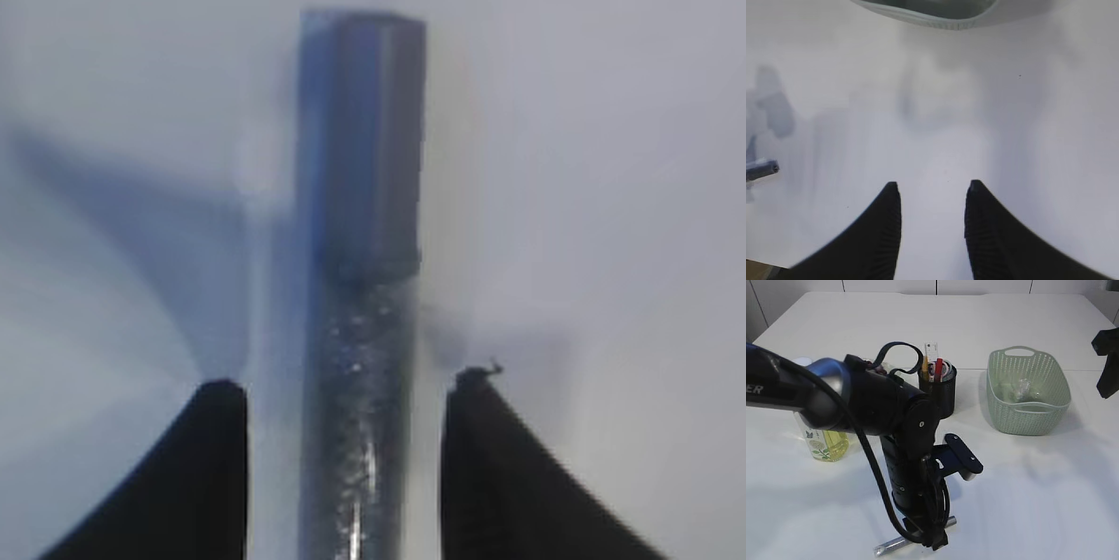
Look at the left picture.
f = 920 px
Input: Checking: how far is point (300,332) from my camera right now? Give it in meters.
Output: 0.127 m
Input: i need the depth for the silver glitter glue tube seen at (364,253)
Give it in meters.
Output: 0.117 m
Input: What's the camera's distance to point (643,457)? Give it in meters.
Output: 0.146 m
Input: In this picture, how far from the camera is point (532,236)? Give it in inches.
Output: 5.1 in
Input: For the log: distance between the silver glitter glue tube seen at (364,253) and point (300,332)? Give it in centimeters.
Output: 1.7 cm
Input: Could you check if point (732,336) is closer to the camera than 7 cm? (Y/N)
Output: N
